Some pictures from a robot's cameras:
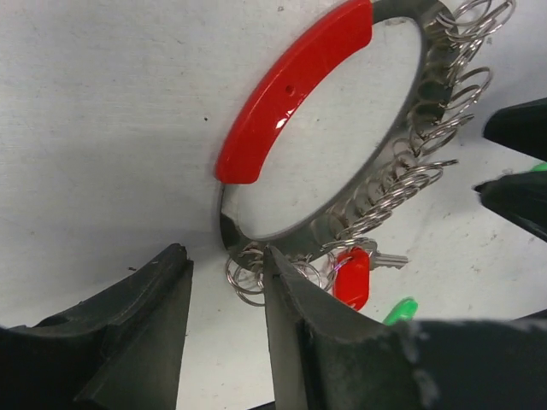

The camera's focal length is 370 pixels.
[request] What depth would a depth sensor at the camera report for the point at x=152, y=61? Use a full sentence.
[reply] The point at x=152, y=61 lies at roughly 110 mm from the camera.
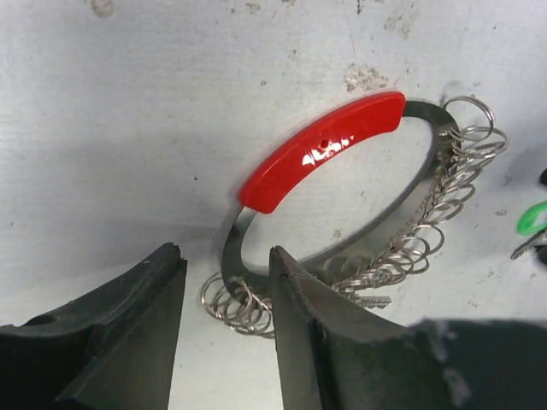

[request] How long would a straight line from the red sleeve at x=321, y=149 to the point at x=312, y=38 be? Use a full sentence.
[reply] The distance of the red sleeve at x=321, y=149 from the point at x=312, y=38 is about 43 mm.
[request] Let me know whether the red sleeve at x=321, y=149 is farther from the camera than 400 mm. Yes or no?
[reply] no
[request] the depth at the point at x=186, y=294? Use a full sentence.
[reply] The picture puts the point at x=186, y=294 at a depth of 166 mm.
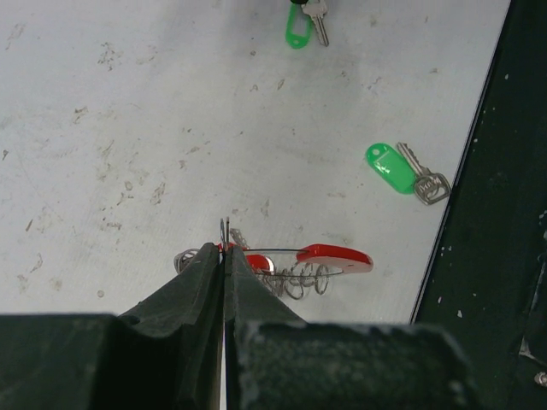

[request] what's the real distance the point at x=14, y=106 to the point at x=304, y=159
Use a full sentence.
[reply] A string stretched from the point at x=14, y=106 to the point at x=304, y=159 would measure 327 mm.
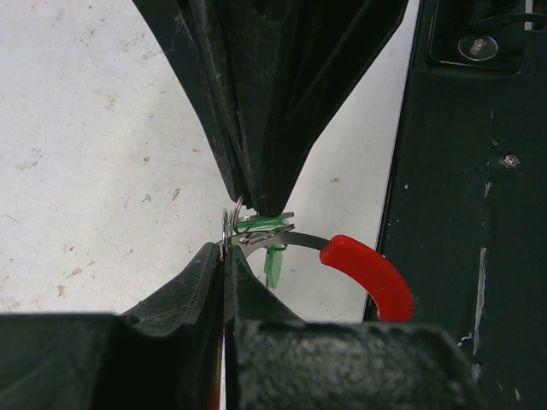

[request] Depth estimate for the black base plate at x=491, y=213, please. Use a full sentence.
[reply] The black base plate at x=491, y=213 appears at a camera distance of 272 mm.
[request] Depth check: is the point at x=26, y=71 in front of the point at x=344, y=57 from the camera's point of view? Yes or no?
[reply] no
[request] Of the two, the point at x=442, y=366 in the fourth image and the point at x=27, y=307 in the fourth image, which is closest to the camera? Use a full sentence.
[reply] Looking at the point at x=442, y=366 in the fourth image and the point at x=27, y=307 in the fourth image, what sits nearer the lens is the point at x=442, y=366 in the fourth image.
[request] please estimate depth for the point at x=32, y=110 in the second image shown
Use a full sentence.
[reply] The range from the camera to the point at x=32, y=110 in the second image shown is 107 mm.
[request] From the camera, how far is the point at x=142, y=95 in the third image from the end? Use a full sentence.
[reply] The distance between the lens and the point at x=142, y=95 in the third image from the end is 119 mm.
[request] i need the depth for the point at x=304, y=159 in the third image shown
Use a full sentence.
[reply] In camera coordinates, the point at x=304, y=159 in the third image shown has a depth of 312 mm.
